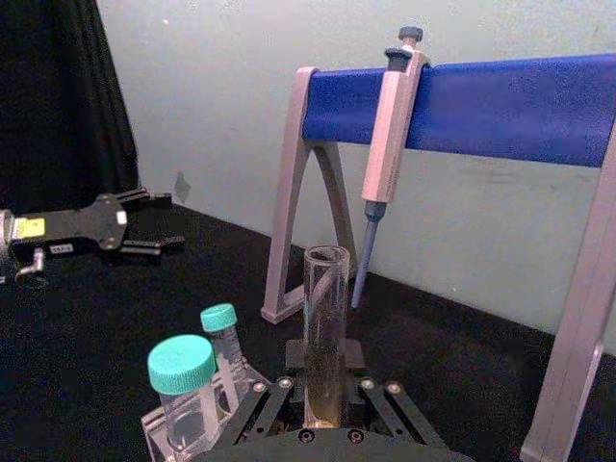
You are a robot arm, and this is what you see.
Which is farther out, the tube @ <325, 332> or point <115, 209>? Point <115, 209> is the farther one.
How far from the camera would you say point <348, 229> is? The depth is 50.9 centimeters.
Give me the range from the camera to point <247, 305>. Somewhere near 47.8 centimeters.
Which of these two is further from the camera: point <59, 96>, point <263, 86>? point <59, 96>
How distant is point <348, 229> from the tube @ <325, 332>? It comes to 37.6 centimeters.
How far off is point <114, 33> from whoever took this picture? I'd estimate 84.9 centimeters.
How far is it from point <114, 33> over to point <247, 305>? ~75.0 centimeters
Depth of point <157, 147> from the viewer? About 88.5 centimeters.
